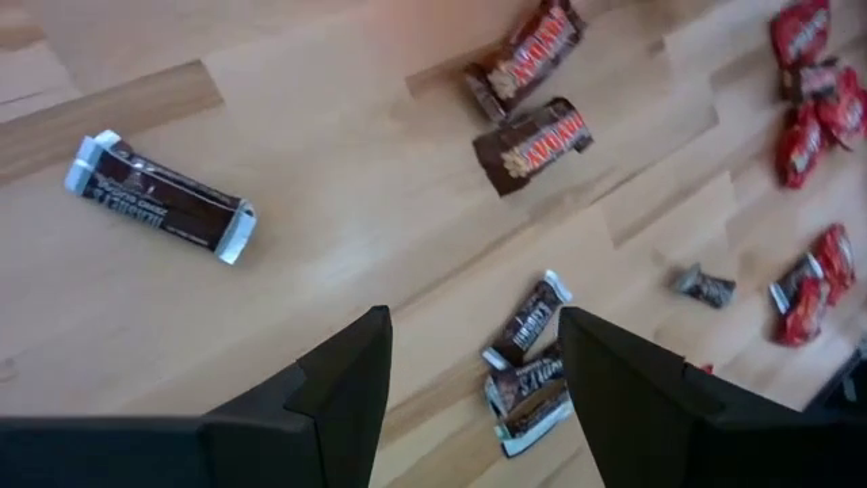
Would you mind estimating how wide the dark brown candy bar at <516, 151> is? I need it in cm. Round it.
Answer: About 4 cm.
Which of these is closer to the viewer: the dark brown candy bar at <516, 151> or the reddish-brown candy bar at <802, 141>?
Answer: The dark brown candy bar.
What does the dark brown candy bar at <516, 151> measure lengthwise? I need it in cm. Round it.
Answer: About 7 cm.
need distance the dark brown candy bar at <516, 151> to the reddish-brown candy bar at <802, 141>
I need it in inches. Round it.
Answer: About 13 in.
